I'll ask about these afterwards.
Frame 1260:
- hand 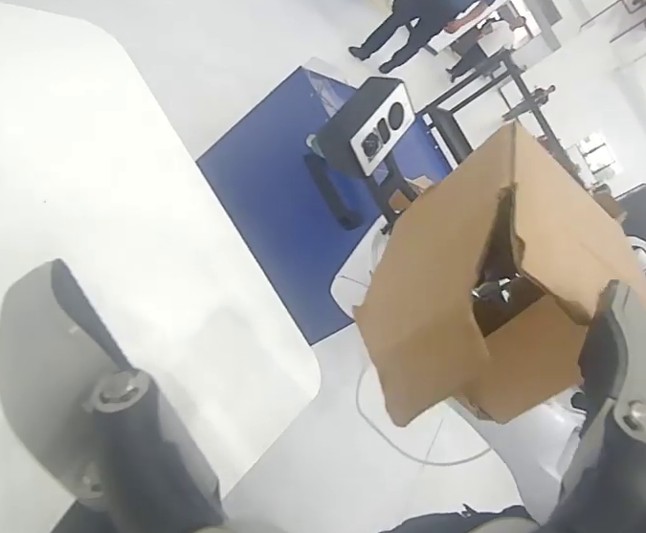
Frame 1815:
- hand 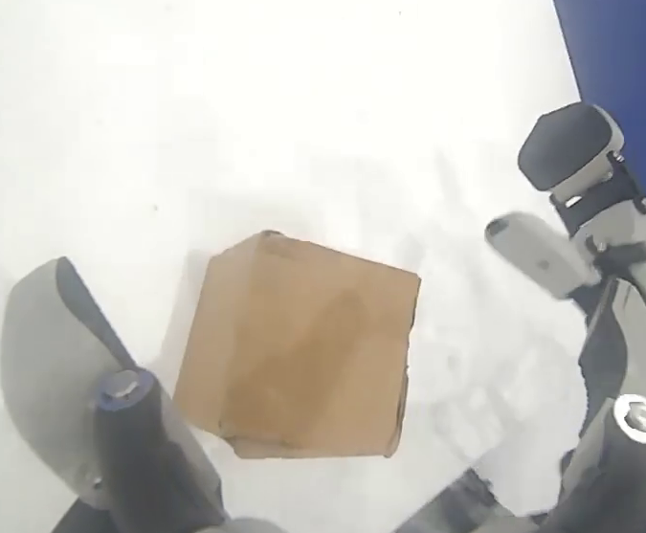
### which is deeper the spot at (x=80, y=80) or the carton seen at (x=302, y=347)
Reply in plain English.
The spot at (x=80, y=80) sits farther back.

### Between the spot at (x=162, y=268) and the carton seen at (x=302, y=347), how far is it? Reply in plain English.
0.3 feet

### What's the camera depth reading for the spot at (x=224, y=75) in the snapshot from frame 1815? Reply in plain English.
I'd say 0.9 feet.

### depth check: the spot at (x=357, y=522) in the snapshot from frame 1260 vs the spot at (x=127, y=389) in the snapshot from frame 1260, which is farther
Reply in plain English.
That would be the spot at (x=357, y=522) in the snapshot from frame 1260.

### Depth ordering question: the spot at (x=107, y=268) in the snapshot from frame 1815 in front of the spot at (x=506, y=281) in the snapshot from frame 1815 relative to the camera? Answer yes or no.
Yes

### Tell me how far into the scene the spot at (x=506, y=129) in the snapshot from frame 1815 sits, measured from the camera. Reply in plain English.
I'd estimate 1.3 feet.

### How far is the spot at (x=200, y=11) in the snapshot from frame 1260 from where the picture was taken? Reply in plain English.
Approximately 7.6 feet.

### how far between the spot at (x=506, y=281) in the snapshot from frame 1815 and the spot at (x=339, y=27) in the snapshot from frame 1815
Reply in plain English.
About 0.8 feet apart.

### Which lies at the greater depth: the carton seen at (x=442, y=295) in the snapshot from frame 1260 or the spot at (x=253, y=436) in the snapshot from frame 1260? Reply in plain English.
The spot at (x=253, y=436) in the snapshot from frame 1260, I'd say.

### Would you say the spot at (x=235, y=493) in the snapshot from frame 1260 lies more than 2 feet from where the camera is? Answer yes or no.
Yes

